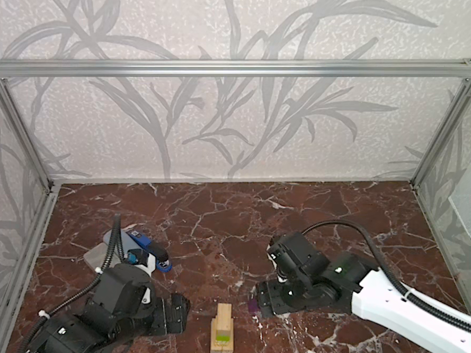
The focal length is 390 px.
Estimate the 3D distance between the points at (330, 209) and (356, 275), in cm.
64.1
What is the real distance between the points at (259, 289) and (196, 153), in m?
0.593
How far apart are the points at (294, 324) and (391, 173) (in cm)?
64.9
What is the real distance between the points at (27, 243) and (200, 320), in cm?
58.8
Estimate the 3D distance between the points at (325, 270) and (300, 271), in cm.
4.6
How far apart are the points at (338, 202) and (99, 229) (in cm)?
72.1
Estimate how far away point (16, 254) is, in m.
1.114
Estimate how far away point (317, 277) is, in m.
0.584
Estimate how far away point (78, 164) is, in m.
1.231
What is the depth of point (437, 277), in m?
1.025
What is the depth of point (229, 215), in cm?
116.3
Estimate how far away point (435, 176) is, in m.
1.197
